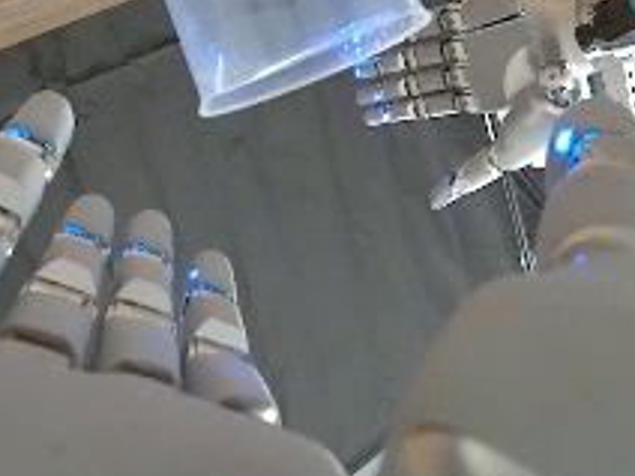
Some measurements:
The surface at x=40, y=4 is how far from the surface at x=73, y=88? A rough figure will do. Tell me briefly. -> Around 32 centimeters, point to point.
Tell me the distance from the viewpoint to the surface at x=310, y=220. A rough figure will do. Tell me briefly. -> Depth: 111 centimeters.
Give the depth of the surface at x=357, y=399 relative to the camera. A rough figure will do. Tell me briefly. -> Estimated at 123 centimeters.
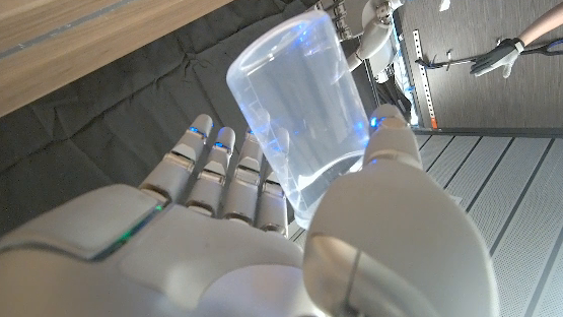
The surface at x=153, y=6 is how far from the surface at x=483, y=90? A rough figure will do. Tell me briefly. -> Around 223 centimeters, point to point.
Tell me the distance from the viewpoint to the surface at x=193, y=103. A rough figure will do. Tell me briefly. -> Depth: 77 centimeters.
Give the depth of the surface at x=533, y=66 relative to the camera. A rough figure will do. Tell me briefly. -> Estimated at 147 centimeters.
